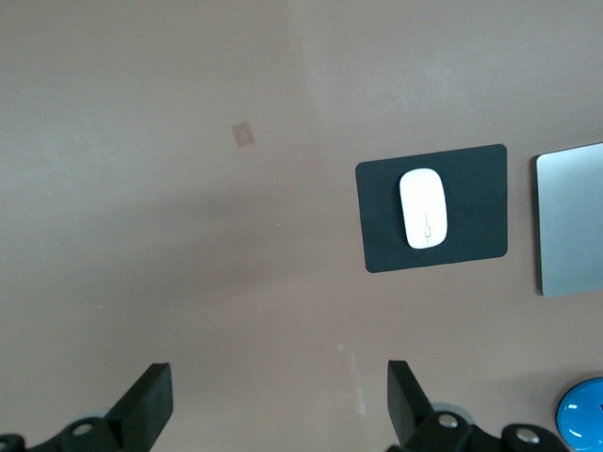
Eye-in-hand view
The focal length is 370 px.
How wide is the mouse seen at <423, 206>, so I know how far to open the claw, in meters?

0.059 meters

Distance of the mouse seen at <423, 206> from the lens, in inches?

19.7 inches

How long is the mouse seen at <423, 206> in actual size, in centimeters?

11.1 centimeters

